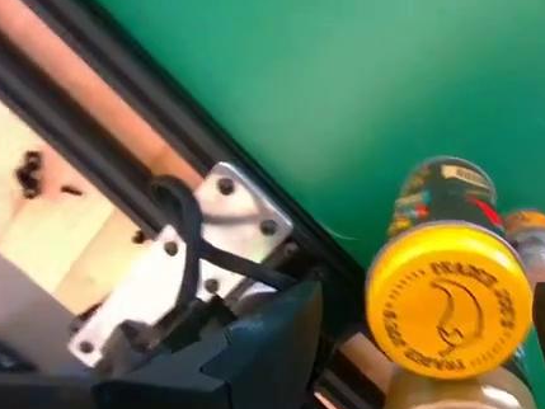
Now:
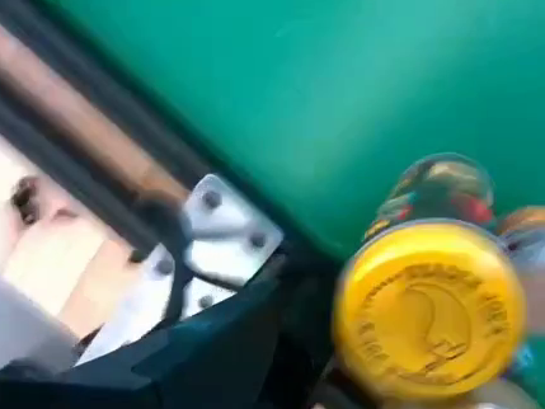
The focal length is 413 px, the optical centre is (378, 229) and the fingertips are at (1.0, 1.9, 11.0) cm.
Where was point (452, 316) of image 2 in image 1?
[466, 310]
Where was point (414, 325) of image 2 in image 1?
[433, 316]
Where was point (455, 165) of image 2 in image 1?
[462, 170]
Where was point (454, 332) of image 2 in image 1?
[466, 324]
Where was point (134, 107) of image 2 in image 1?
[150, 89]
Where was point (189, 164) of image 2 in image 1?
[203, 150]
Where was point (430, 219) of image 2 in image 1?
[447, 221]
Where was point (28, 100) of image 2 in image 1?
[37, 71]
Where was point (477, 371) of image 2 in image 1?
[483, 358]
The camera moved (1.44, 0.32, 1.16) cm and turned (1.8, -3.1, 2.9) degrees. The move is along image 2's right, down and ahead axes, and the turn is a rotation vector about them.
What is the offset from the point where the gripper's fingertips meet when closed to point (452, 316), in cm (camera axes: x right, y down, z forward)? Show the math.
In image 1: (466, 310)
Lens distortion: small
Corrected for the turn = (466, 310) rotated by (-1.8, 3.1, -2.9) degrees = (495, 320)
Parallax in x = 495 - 452 = 43 px
Pixels from centre = 495 - 378 = 117 px
Depth = (focal length * move right - pixels from centre * move ahead) / parallax = (413 * 1.44 - 117 * 1.16) / 43 = (594.72 - 135.72) / 43 = 459 / 43 = 10.7 cm
Right of the camera = (x - centre x) * depth / focal length = (452 - 378) * 10.7 / 413 = 1.9 cm
Down from the camera = (y - centre y) * depth / focal length = (316 - 229) * 10.7 / 413 = 2.3 cm
Offset = (right, down, depth) - fingertips = (1.9, 2.3, 10.7) - (1.0, 1.9, 11.0) = (0.9, 0.4, -0.3) cm
Is that point where the fingertips would close? yes
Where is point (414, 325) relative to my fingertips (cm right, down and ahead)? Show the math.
In image 1: (433, 316)
Lens distortion: small
Corrected for the turn = (433, 316) rotated by (-1.8, 3.1, -2.9) degrees = (461, 327)
Parallax in x = 461 - 414 = 47 px
Pixels from centre = 461 - 378 = 83 px
Depth = (focal length * move right - pixels from centre * move ahead) / parallax = (413 * 1.44 - 83 * 1.16) / 47 = (594.72 - 96.28) / 47 = 498.44 / 47 = 10.6 cm
Right of the camera = (x - centre x) * depth / focal length = (414 - 378) * 10.6 / 413 = 0.9 cm
Down from the camera = (y - centre y) * depth / focal length = (325 - 229) * 10.6 / 413 = 2.5 cm
Offset = (right, down, depth) - fingertips = (0.9, 2.5, 10.6) - (1.0, 1.9, 11.0) = (-0.1, 0.6, -0.4) cm
Is that point where the fingertips would close? yes
